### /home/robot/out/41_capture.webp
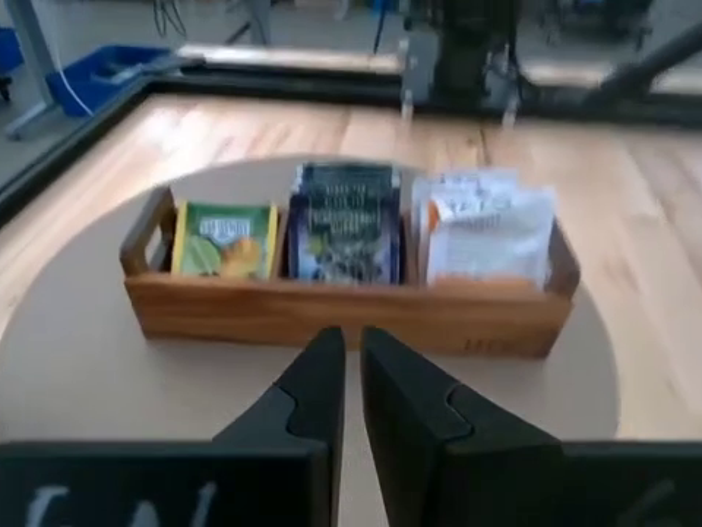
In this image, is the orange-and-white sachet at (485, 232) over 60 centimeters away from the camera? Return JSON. {"answer": false}
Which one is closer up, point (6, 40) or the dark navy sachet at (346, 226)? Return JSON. {"answer": "dark navy sachet at (346, 226)"}
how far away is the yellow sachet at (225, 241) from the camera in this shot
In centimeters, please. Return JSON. {"answer_cm": 28.3}
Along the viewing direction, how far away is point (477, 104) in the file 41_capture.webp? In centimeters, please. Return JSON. {"answer_cm": 51.1}
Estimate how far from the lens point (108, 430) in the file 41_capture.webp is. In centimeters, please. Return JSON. {"answer_cm": 23.2}
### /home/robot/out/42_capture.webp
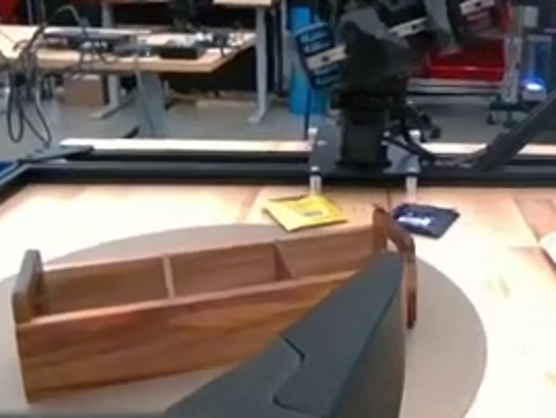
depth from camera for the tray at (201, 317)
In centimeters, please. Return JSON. {"answer_cm": 43.2}
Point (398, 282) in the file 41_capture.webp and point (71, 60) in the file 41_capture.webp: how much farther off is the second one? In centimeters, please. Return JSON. {"answer_cm": 221.6}
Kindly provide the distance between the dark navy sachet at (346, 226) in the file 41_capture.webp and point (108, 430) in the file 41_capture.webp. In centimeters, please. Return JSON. {"answer_cm": 17.0}
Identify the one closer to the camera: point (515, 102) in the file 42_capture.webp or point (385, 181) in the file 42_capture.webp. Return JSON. {"answer": "point (385, 181) in the file 42_capture.webp"}
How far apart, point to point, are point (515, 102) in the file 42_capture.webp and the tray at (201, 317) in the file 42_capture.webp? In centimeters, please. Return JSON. {"answer_cm": 364.1}
